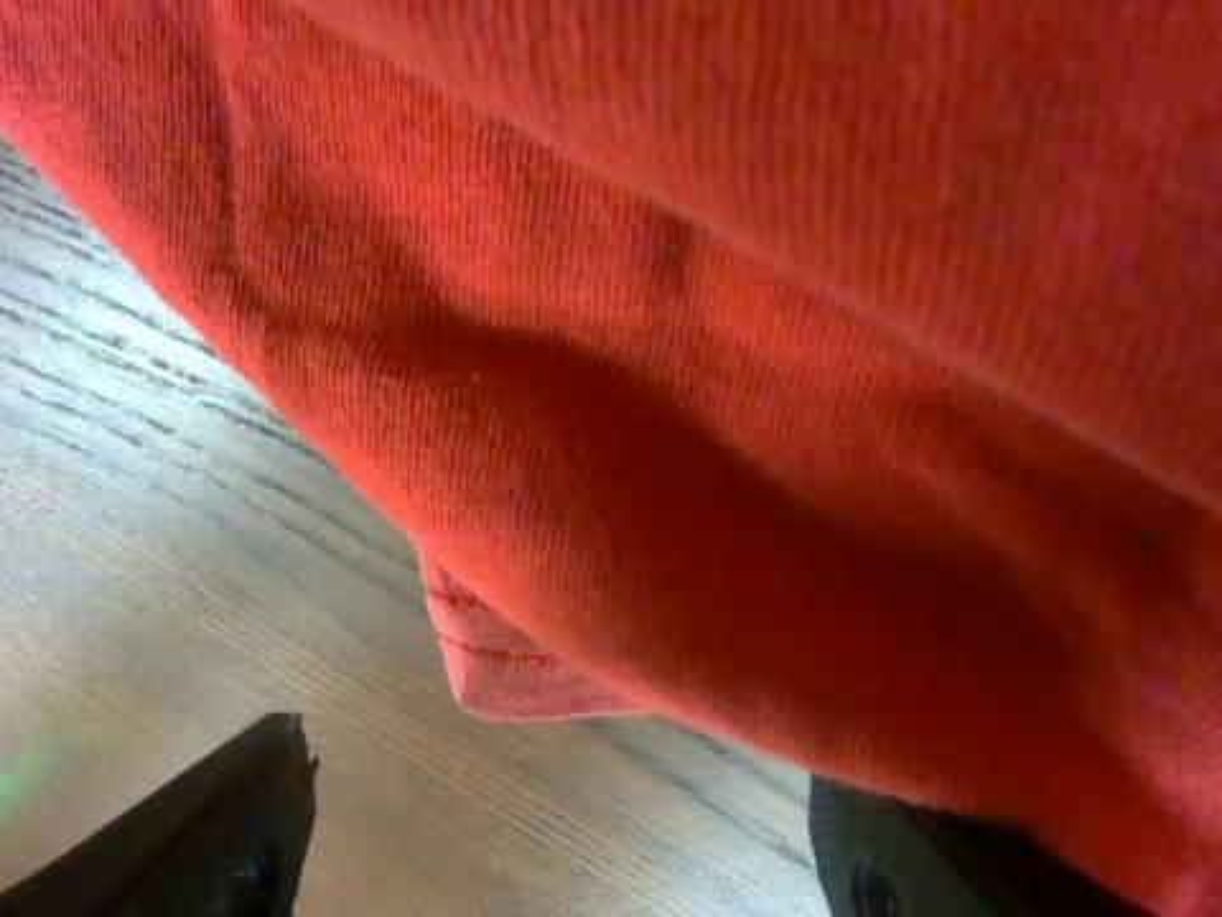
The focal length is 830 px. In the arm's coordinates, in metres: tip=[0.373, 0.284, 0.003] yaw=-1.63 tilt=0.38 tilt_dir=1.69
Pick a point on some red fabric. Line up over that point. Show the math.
Red fabric: pixel (714, 347)
Going straight down, the gripper lands at: (588, 705)
Offset right in the picture ≈ 0.010 m
Offset up in the picture ≈ 0.048 m
Picture right, in the arm's axes = (cos(yaw), sin(yaw)) = (cos(-1.63), sin(-1.63)) = (-0.059, -0.998)
Picture up, in the arm's axes = (-sin(yaw), cos(yaw)) = (0.998, -0.059)
Move = offset right × picture right + offset up × picture up = 0.010 × (-0.059, -0.998) + 0.048 × (0.998, -0.059) = (0.047, -0.013) m
Goal = tip + move = (0.373, 0.284) + (0.047, -0.013) = (0.420, 0.271) m
Distance to move = √(0.047² + (-0.013)²) = 0.049 m
Lined up before the move (within 0.02 m)? 0.049 ≥ 0.02, so no
